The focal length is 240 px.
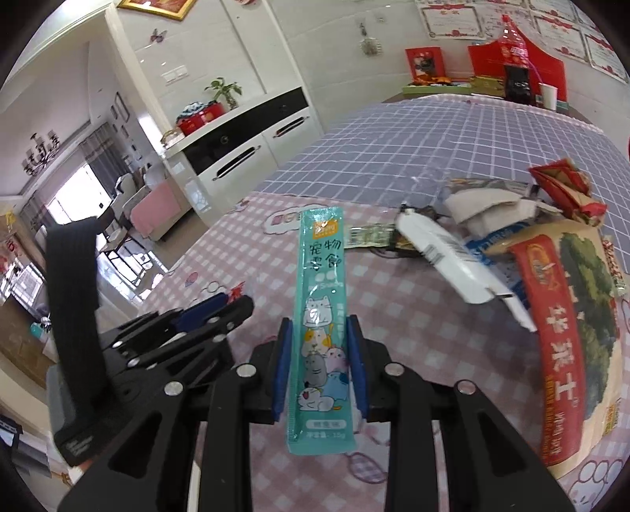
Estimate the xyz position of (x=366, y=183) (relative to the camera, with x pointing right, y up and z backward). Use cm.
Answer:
(7.1, 11.5, -32.8)

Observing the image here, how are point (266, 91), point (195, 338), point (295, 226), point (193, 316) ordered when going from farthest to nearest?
point (266, 91), point (295, 226), point (193, 316), point (195, 338)

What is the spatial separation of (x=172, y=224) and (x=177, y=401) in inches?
115.58

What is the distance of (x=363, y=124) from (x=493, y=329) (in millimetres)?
580

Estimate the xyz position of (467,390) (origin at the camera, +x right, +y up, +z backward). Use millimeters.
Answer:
(50, -42, -61)

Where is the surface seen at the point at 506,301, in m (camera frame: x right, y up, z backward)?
(0.096, -0.019, -0.094)

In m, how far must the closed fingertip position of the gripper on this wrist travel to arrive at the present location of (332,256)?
0.043

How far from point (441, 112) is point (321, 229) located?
22.85 inches

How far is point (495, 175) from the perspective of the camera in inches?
9.76

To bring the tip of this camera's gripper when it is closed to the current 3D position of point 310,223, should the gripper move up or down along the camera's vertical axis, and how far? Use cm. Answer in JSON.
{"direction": "up", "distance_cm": 6.4}

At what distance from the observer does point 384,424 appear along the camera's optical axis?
12.6 cm

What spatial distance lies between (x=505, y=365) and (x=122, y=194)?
18.395ft

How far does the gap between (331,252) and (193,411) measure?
0.361ft

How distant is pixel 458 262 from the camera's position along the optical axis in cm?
11.8

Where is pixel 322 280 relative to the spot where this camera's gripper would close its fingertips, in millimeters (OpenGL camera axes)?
(2, 28, -3)

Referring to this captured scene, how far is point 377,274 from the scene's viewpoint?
0.700 ft

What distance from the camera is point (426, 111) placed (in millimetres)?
508

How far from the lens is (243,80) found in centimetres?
124.1

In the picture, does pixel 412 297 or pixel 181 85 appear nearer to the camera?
pixel 412 297

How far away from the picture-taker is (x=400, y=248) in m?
0.203

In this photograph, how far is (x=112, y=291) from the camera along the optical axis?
2.217m

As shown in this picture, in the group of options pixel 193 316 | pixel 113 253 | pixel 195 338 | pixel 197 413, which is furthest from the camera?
pixel 113 253

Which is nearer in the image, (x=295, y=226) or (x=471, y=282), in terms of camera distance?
(x=471, y=282)

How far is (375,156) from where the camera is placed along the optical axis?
0.384 meters

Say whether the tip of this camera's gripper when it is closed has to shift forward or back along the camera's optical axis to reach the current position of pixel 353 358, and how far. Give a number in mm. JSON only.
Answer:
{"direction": "back", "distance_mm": 37}

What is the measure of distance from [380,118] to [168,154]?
0.976 meters

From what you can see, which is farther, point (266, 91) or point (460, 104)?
point (266, 91)
